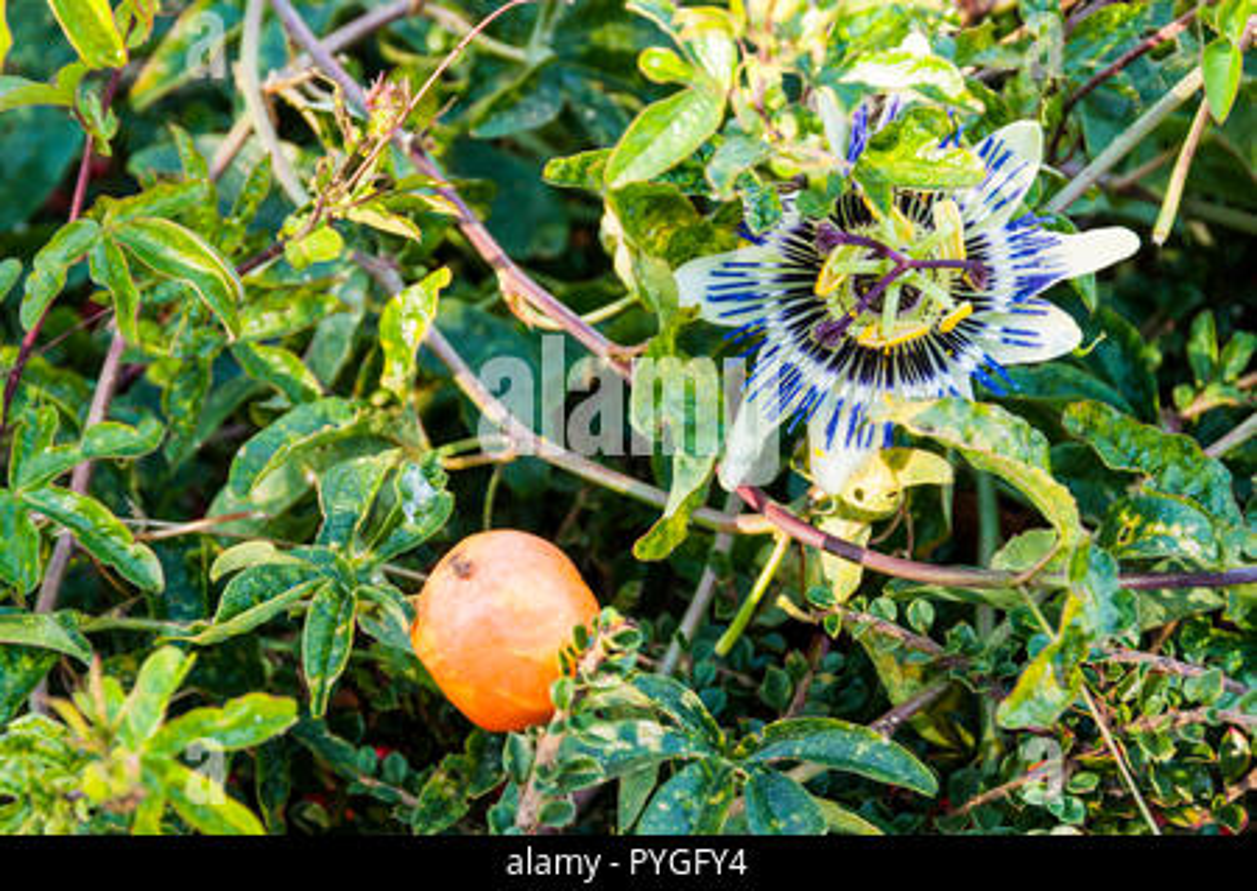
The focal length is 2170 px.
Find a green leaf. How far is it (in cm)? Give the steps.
Location: (677, 437)
Edge pixels: (671, 551), (677, 356)
Span in the image = √((677 - 671)² + (551 - 356)²) = 195 px
Real span ≈ 4.4 cm
Depth = focal length × real span / span in the image = 2170 × 4.4 / 195 = 49.0 cm
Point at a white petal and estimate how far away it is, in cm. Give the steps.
Location: (1004, 174)
Edge pixels: (976, 230), (1032, 121)
Span in the image = √((1032 - 976)² + (230 - 121)²) = 123 px
Real span ≈ 2.7 cm
Depth = focal length × real span / span in the image = 2170 × 2.7 / 123 = 47.6 cm
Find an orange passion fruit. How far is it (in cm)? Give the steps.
Location: (501, 627)
Edge pixels: (481, 724), (518, 532)
Span in the image = √((518 - 481)² + (724 - 532)²) = 196 px
Real span ≈ 4.2 cm
Depth = focal length × real span / span in the image = 2170 × 4.2 / 196 = 46.5 cm
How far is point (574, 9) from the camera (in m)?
0.61
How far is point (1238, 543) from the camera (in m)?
0.48
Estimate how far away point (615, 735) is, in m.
0.46
